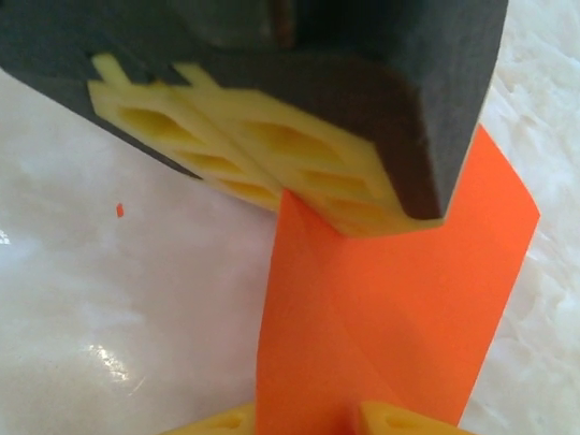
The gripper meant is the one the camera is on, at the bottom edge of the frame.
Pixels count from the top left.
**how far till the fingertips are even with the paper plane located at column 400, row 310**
I'd say 3.4 cm.

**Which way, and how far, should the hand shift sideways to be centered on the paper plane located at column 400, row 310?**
2.4 cm to the right, roughly.

